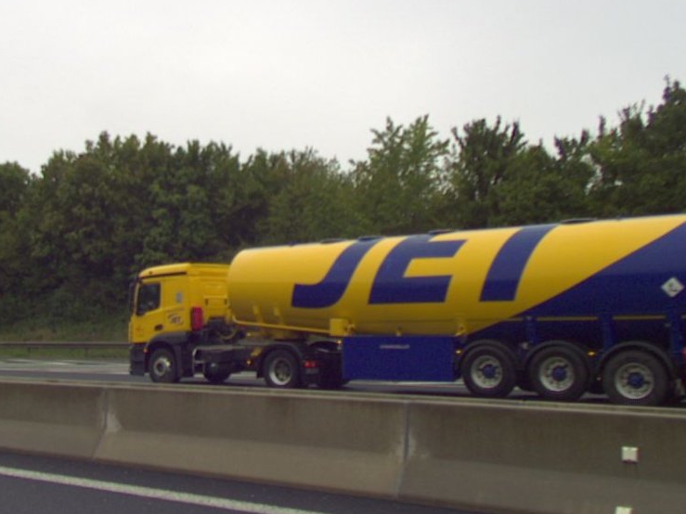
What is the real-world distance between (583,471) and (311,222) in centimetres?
4243

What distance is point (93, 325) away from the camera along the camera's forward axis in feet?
172

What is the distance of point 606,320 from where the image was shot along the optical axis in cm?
1754

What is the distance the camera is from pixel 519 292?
717 inches

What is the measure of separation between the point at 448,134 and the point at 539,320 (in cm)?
3317

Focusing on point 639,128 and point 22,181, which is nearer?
point 639,128

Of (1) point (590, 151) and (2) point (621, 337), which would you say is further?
(1) point (590, 151)

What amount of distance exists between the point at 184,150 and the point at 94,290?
32.1 ft

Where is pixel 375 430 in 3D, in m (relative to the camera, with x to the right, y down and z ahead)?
(0.26, 1.43, 8.02)

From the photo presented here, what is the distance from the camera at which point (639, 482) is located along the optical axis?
6980 mm

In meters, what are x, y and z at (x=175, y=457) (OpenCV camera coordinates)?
(-1.62, 1.92, 8.87)

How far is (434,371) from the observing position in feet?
62.1

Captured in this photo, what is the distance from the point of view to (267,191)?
53523mm

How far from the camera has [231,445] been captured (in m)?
8.73

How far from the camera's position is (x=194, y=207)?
51.6 meters

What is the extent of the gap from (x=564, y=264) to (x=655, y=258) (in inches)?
59.1

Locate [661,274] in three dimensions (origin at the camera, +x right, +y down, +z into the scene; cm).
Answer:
(522, 32, 1699)

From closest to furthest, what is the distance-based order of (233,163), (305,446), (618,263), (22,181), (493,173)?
1. (305,446)
2. (618,263)
3. (493,173)
4. (233,163)
5. (22,181)

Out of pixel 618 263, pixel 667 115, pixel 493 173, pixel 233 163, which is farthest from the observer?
pixel 233 163

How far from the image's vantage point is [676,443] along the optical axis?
22.7 ft

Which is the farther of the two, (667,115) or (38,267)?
(38,267)

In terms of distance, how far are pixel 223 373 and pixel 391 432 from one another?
46.6ft

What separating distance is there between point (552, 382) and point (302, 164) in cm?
3854
